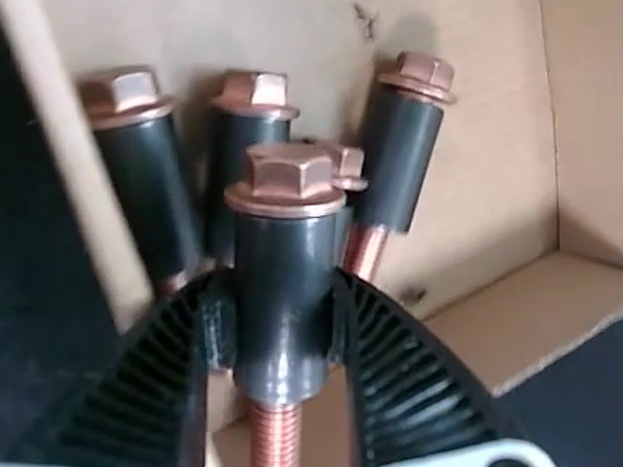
How wide is the dark cylindrical metal sleeve at pixel x=283, y=255 where the fingers would close on it in meters?
=> It's about 0.018m across.
